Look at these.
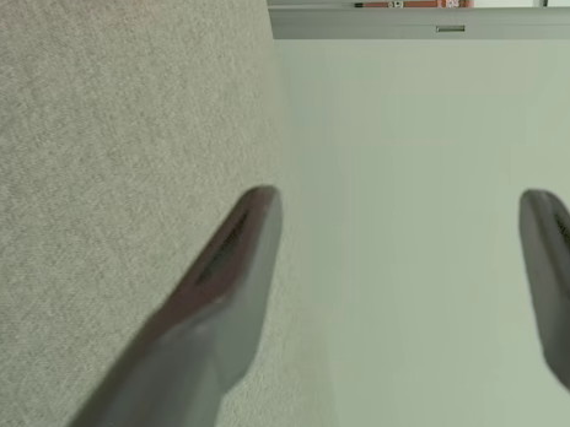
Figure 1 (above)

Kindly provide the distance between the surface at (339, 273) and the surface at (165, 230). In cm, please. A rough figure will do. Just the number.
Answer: 71
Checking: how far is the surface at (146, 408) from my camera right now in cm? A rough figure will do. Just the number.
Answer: 7
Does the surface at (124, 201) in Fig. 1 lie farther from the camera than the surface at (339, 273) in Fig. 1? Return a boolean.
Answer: False
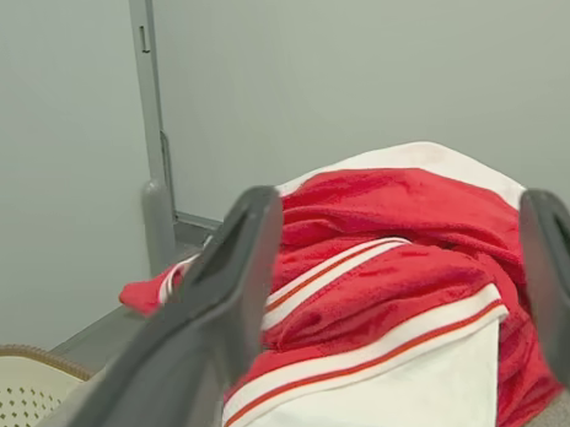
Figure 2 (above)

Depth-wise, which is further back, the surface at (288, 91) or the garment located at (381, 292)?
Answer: surface at (288, 91)
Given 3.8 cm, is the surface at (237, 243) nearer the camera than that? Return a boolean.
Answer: False
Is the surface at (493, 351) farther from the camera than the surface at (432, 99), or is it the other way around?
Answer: surface at (432, 99)
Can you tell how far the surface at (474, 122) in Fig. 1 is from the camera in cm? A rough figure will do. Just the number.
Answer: 75
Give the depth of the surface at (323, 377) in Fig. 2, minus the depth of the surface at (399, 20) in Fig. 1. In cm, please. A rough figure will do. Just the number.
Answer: -42
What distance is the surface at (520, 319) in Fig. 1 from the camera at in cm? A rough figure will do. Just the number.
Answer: 92
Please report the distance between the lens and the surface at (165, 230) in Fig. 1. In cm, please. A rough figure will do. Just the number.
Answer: 26
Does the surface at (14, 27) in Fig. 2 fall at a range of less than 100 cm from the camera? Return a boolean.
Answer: True
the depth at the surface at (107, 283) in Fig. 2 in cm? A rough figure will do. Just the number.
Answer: 90
